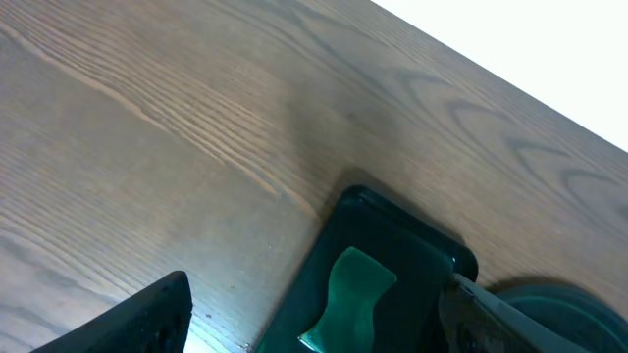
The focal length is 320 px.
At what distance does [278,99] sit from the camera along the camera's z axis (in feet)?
1.43

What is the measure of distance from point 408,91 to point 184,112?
318 mm

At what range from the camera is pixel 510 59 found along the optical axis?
479 millimetres

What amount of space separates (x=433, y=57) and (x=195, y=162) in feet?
1.28

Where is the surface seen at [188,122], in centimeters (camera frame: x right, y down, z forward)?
(-16.3, -7.0, 40.6)

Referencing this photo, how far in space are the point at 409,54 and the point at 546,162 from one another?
26.7 cm

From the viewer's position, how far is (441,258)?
0.40 m

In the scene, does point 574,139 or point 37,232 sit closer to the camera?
point 37,232

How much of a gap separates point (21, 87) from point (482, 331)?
52.3cm

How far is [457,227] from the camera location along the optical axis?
1.405 ft

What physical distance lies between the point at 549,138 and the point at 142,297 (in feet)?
1.95

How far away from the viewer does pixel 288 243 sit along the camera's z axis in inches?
15.17

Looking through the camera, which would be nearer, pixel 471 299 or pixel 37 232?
pixel 471 299

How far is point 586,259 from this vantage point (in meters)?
0.45

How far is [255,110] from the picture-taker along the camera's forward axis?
1.398ft

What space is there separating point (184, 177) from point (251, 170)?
80mm

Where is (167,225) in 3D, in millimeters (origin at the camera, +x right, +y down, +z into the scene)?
(-172, 56, 368)

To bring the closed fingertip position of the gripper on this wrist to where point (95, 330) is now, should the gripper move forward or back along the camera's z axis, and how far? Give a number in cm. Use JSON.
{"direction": "back", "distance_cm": 3.5}

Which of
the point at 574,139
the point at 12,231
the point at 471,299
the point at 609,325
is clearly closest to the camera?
the point at 471,299

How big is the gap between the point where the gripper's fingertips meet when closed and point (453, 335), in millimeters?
41

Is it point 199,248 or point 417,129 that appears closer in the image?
point 199,248

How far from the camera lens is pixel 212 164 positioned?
0.40 meters

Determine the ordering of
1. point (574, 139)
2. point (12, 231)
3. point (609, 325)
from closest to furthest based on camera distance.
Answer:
point (12, 231)
point (609, 325)
point (574, 139)

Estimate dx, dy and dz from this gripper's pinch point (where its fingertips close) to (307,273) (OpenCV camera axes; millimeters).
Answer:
(-9, 79, 279)

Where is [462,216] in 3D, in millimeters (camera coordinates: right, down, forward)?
(201, 54, 435)

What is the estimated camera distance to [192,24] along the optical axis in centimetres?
44.7

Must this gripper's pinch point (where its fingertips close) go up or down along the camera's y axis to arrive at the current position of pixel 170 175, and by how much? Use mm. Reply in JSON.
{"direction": "up", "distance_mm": 36}
